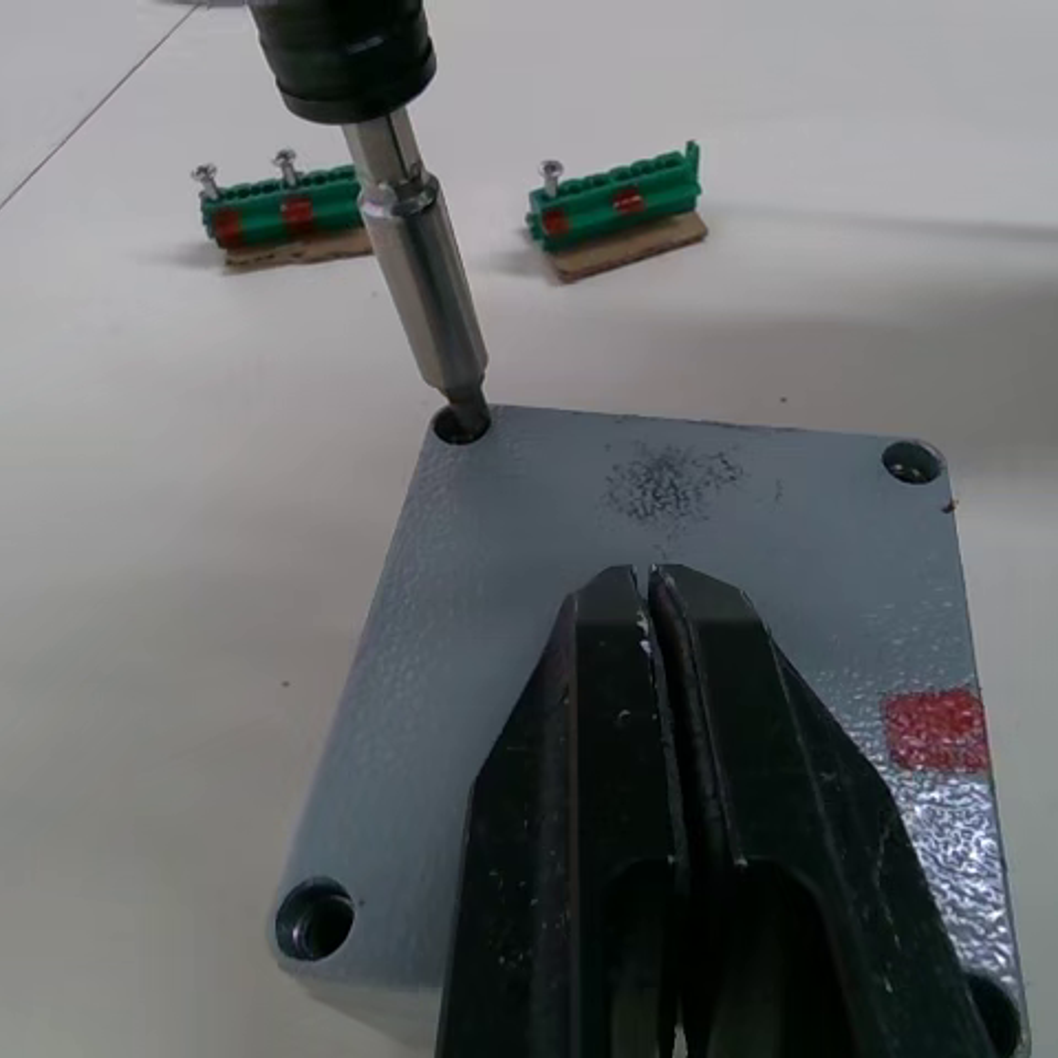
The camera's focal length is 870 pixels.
Edge to edge, the small green connector block at column 616, row 199 spans 15 mm.
Looking through the camera, the small green connector block at column 616, row 199 is about 229 mm away.
Physically, the small green connector block at column 616, row 199 is about 48 mm in length.
